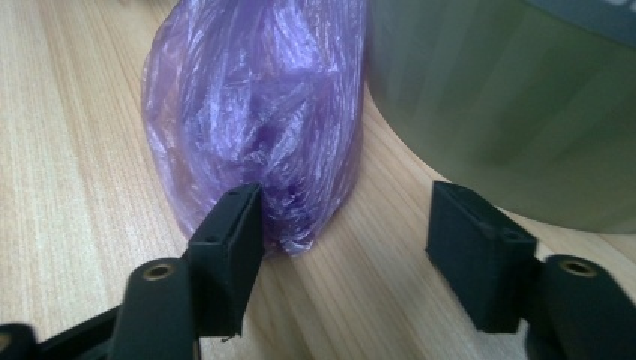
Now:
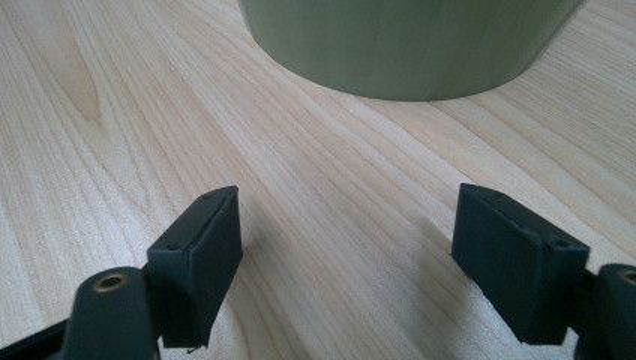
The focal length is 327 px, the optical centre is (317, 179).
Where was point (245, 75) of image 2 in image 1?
[376, 164]
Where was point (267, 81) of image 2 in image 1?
[403, 176]
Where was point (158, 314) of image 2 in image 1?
on the gripper
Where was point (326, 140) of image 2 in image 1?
hidden
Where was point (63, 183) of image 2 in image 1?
hidden
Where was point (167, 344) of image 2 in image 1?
on the gripper
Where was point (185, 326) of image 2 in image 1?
on the gripper
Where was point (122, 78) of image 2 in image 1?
hidden
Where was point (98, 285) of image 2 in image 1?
on the gripper
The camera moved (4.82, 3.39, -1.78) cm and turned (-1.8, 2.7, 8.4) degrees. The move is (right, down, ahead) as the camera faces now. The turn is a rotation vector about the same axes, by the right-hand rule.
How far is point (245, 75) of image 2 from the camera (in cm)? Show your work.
Match in image 1: (376, 164)
Lens distortion: small
With the camera's turn undone = (376, 164) rotated by (1.8, -2.7, -8.4) degrees = (357, 147)
Parallax in x = 357 - 245 = 112 px
Pixels from centre = 357 - 317 = 40 px
Depth = (focal length * move right - pixels from centre * move ahead) / parallax = (327 * 4.82 - 40 * (-1.78)) / 112 = (1576.14 - (-71.2)) / 112 = 1647.34 / 112 = 14.7 cm
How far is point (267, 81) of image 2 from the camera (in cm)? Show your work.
Match in image 1: (403, 176)
Lens distortion: small
With the camera's turn undone = (403, 176) rotated by (1.8, -2.7, -8.4) degrees = (385, 155)
Parallax in x = 385 - 267 = 118 px
Pixels from centre = 385 - 317 = 68 px
Depth = (focal length * move right - pixels from centre * move ahead) / parallax = (327 * 4.82 - 68 * (-1.78)) / 118 = (1576.14 - (-121.04)) / 118 = 1697.18 / 118 = 14.4 cm
